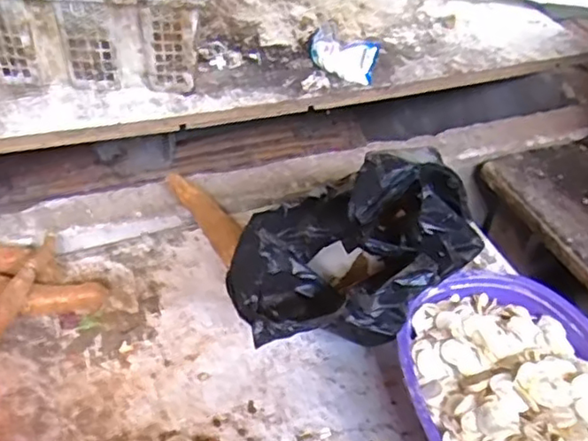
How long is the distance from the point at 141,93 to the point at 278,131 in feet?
3.27

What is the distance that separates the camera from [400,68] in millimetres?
1112

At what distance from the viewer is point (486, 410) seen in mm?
560

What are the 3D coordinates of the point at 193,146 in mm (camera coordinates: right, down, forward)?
(-298, -219, 1853)

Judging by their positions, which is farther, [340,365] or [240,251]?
[340,365]

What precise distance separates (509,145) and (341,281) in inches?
19.03

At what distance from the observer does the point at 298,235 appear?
0.60 meters

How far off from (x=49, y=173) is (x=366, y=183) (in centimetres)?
137.1

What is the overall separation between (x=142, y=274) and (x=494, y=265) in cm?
44.9

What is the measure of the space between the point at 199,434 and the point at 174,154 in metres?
1.30

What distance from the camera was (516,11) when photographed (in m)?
1.32

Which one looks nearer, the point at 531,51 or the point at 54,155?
the point at 531,51

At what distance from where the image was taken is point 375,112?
1.78 metres

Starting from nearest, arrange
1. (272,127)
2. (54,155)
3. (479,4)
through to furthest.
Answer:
1. (479,4)
2. (54,155)
3. (272,127)

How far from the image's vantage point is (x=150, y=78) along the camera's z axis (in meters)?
0.98

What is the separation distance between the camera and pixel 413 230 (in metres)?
0.55

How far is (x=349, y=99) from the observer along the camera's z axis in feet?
3.42

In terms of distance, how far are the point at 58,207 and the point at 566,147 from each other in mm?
781

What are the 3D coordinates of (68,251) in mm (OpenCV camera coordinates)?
(-285, 39, 790)

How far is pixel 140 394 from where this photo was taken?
0.63 meters

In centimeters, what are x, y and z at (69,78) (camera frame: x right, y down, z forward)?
(-34.8, -22.0, 96.8)

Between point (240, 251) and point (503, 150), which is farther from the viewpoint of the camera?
point (503, 150)

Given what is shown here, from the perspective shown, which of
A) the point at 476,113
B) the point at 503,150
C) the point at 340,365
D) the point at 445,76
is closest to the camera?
the point at 340,365
